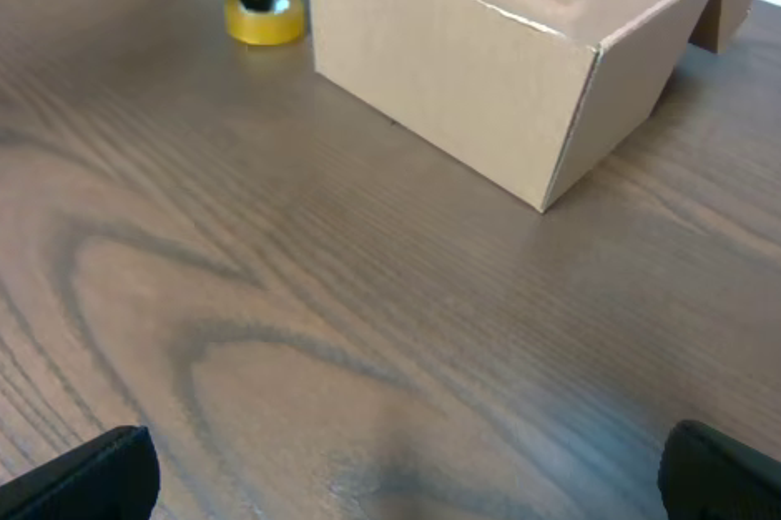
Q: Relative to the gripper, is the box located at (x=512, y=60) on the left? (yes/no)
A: no
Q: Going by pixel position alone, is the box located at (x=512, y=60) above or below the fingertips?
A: above
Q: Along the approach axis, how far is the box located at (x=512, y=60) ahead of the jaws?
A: around 20.7 centimeters
